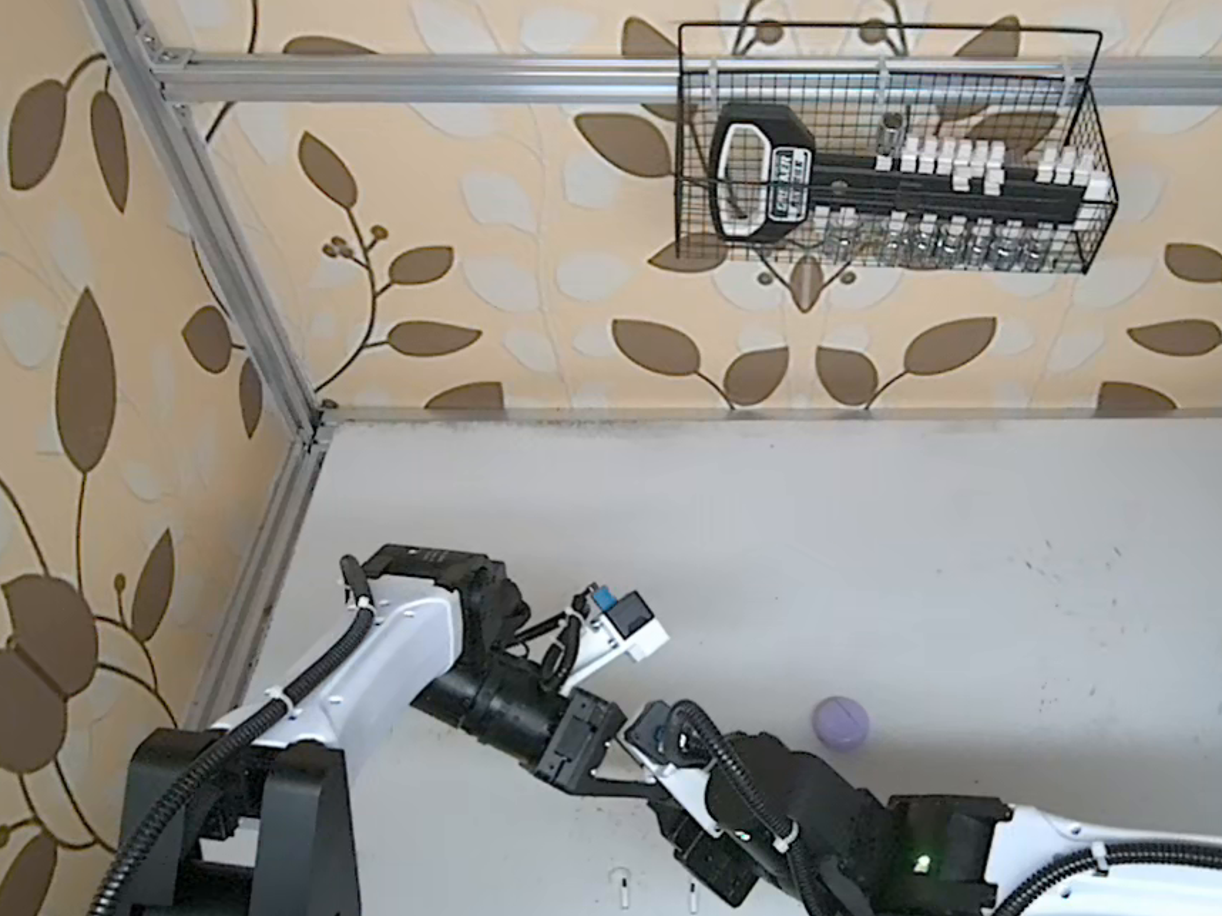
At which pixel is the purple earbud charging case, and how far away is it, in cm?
(839, 722), 96.7 cm
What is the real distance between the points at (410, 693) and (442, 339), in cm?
67.2
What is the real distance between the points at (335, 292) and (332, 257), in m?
0.043
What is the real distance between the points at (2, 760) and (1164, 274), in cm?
113.5
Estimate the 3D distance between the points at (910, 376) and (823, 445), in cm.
13.1
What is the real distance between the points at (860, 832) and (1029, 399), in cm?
79.4
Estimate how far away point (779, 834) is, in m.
0.542
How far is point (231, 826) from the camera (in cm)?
50.4
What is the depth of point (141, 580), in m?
0.962
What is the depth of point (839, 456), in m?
1.208
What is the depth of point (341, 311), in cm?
115.5
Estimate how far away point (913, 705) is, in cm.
98.5
